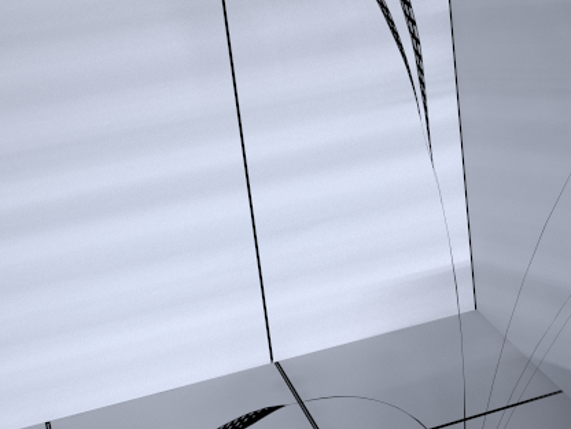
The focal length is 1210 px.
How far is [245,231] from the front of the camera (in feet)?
10.6

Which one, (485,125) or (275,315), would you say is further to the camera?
(275,315)

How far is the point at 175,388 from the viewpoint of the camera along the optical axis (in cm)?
331

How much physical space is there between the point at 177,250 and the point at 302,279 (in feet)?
1.16

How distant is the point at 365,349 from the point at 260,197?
20.7 inches

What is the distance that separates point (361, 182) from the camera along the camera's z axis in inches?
128

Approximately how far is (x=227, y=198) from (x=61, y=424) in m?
0.70

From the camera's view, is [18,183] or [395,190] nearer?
[18,183]

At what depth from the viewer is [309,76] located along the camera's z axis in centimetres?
313

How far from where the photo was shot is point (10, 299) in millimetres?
3108

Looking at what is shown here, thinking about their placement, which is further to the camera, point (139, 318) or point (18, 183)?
point (139, 318)

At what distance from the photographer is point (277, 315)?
3319 mm

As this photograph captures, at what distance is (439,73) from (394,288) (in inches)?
24.2

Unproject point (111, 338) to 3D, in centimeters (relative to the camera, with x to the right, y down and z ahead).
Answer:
(-44, 31, 321)

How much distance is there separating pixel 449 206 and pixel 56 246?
1054mm

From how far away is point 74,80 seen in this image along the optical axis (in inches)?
117

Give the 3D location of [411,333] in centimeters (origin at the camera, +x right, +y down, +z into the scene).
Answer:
(35, 33, 340)

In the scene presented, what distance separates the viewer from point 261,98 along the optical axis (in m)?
3.11

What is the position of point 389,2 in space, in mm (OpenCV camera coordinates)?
(269, -553, 3120)

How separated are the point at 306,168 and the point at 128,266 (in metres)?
0.52

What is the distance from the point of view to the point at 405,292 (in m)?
3.40
